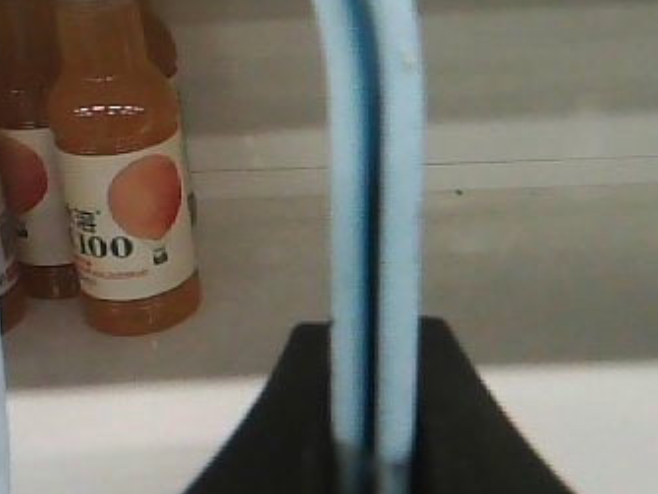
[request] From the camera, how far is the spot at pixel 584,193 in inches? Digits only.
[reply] 25.1
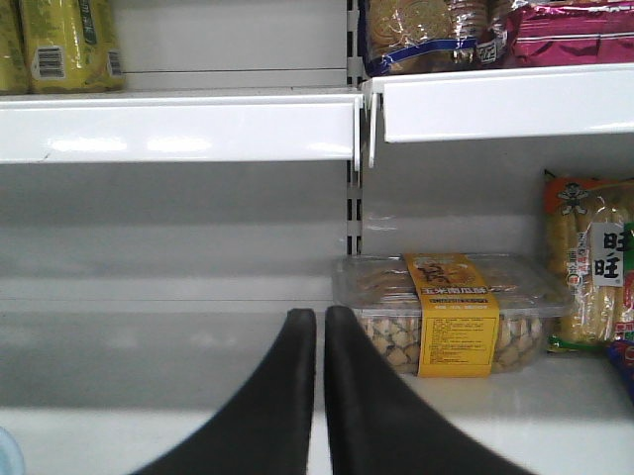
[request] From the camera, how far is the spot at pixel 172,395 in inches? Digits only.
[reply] 19.9
